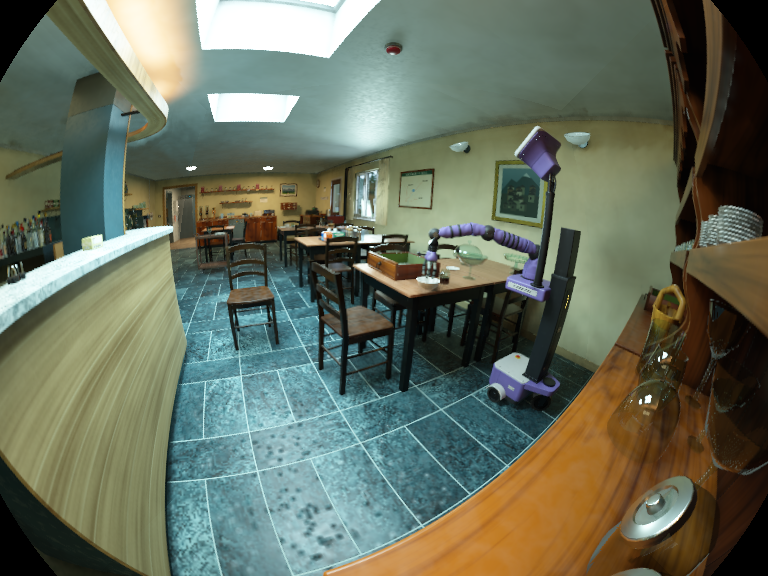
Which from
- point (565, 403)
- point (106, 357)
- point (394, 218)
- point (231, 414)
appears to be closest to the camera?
point (106, 357)

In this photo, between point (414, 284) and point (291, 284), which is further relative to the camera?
point (291, 284)

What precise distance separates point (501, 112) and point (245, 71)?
2.479 metres

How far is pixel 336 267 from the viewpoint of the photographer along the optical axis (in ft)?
10.723

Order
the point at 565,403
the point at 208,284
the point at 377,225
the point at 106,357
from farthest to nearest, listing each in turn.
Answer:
the point at 377,225
the point at 208,284
the point at 565,403
the point at 106,357

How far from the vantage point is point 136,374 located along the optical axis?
0.785 meters

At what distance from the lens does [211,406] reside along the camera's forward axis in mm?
1373

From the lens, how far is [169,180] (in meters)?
6.024

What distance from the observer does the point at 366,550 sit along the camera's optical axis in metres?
0.690

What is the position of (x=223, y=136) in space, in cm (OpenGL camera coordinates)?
(-252.3, 238.2, -310.7)

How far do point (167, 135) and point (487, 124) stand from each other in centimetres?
438.3

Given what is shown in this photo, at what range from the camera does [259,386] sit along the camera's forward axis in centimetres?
167.0

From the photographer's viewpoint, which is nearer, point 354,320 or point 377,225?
point 354,320

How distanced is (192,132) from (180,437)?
379.9 centimetres

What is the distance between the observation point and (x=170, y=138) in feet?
8.389

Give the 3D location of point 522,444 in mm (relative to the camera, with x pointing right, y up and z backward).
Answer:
(844, -954, -1248)

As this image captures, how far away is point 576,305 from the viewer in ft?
6.794

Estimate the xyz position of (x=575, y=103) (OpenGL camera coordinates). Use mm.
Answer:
(1664, 1603, -1442)

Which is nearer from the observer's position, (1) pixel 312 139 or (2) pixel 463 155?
(2) pixel 463 155

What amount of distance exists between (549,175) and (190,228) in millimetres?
12828

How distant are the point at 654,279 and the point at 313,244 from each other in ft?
11.743

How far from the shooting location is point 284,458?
44.40 inches

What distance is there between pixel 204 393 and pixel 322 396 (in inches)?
34.94
